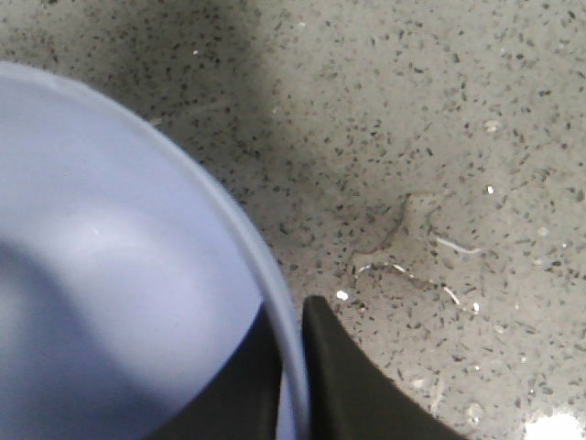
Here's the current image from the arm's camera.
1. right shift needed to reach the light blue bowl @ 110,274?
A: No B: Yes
A
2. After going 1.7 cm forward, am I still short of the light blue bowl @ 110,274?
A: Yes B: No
A
